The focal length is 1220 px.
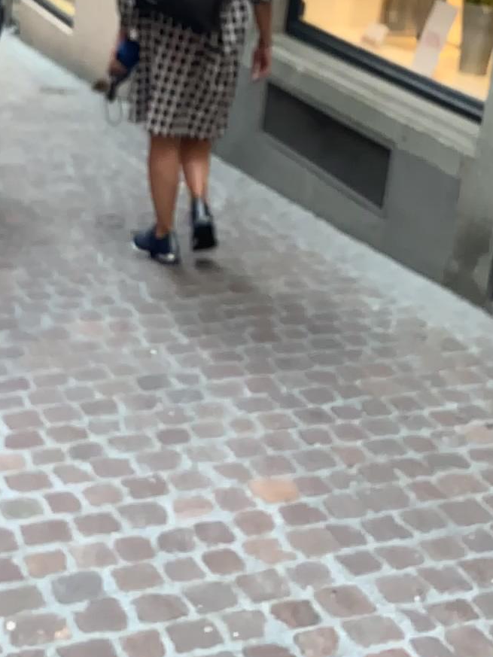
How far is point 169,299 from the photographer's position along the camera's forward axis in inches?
156

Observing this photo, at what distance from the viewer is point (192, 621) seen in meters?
2.39

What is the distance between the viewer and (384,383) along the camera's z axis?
347cm

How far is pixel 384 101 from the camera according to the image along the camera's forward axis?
4574mm

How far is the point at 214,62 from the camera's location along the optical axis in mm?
4010

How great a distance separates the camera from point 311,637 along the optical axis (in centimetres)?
237

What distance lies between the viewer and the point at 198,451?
3028 mm

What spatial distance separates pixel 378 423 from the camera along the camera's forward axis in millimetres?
3236

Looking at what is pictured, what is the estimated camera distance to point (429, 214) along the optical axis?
14.1 feet
